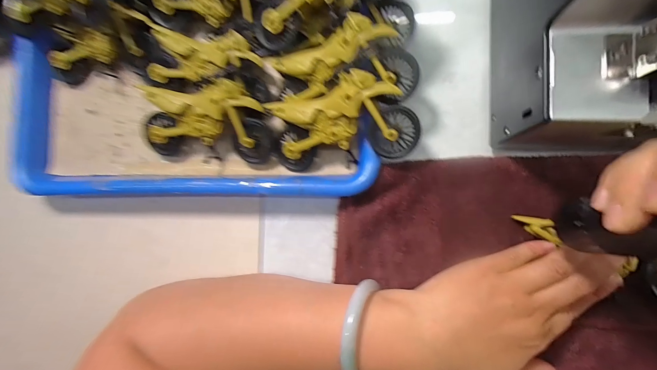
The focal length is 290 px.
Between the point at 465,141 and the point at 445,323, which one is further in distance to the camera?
the point at 465,141

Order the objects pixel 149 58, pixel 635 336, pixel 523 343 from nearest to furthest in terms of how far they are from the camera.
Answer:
pixel 523 343 → pixel 635 336 → pixel 149 58

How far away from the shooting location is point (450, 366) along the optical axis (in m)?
0.18

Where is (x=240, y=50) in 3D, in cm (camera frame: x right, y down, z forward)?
(-7.3, -11.2, 24.1)

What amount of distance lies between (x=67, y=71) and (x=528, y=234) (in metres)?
0.44

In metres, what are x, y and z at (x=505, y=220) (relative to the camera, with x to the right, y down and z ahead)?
(0.138, 0.028, 0.225)

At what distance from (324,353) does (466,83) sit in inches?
9.57

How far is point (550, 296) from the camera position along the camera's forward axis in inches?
7.34

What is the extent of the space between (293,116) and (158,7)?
161 millimetres

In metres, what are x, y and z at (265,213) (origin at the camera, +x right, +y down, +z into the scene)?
(-0.057, 0.026, 0.261)

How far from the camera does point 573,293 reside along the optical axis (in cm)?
18.6

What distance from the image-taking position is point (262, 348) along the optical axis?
7.48 inches

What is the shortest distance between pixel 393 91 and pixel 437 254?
131 millimetres

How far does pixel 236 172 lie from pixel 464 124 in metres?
0.20

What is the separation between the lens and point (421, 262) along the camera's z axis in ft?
0.76

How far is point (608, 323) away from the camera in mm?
213

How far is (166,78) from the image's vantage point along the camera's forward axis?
25.7 centimetres

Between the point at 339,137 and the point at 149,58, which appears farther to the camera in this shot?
the point at 149,58

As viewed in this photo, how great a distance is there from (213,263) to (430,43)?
72.0cm

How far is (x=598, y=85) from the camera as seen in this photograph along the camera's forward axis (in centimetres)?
16.1

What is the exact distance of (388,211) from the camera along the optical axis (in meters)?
0.23

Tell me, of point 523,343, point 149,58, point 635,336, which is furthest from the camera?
point 149,58

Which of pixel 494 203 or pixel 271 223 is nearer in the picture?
pixel 494 203
